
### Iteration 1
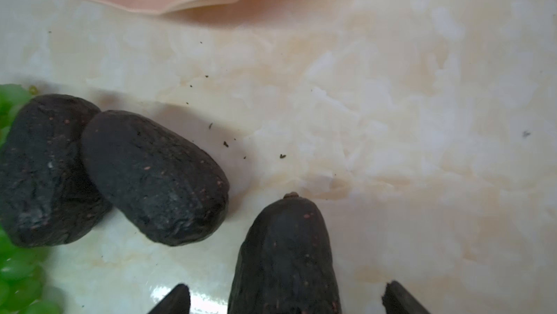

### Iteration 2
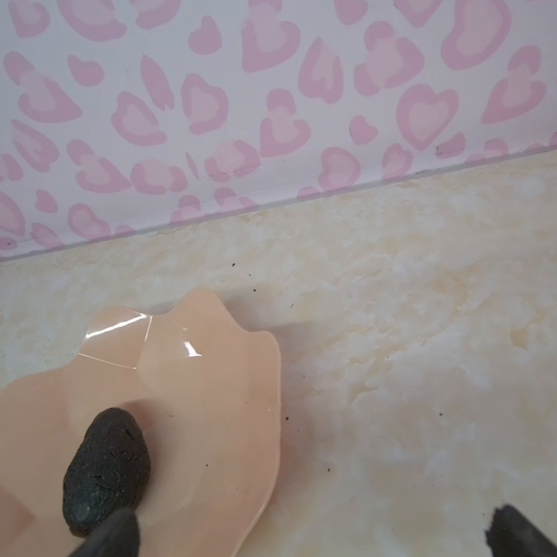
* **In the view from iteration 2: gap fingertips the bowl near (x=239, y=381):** 23.4 cm.
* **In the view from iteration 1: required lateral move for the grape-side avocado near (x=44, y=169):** Left.
